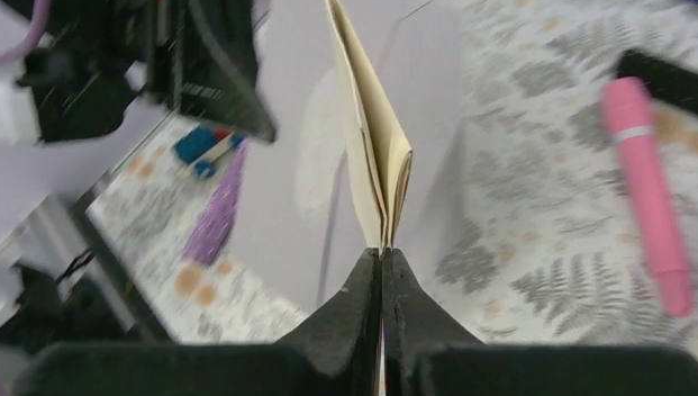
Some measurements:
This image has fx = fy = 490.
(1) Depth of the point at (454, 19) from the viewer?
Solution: About 24.0 centimeters from the camera.
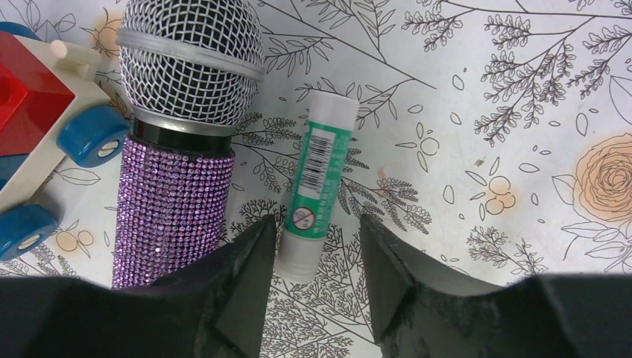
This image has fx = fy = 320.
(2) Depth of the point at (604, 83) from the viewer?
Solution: About 13.5 centimeters from the camera.
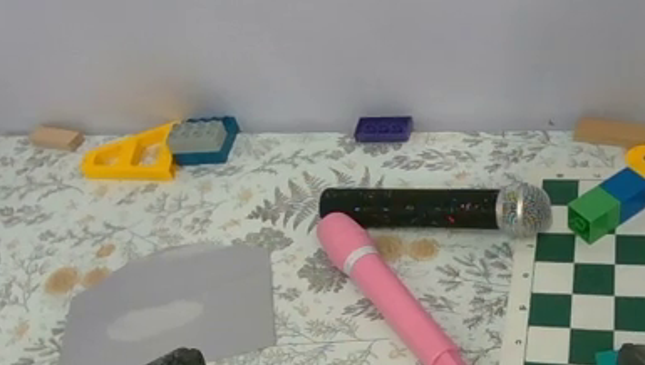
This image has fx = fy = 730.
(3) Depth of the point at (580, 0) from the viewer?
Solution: About 69.2 centimeters from the camera.
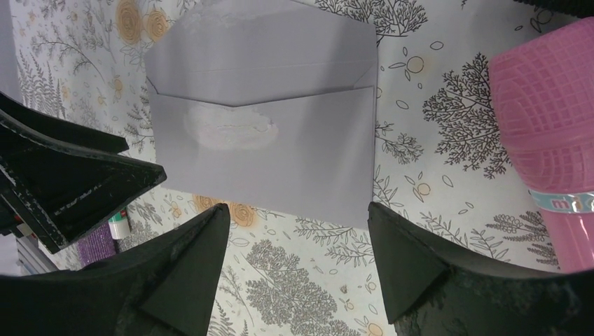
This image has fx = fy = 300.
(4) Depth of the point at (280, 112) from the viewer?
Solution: About 21.8 centimeters from the camera.
